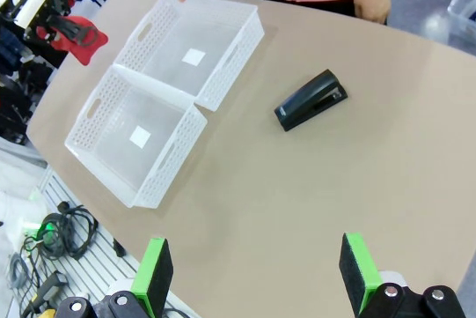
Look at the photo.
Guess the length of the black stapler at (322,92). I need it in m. 0.112 m.
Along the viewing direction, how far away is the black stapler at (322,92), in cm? 47.5 cm.
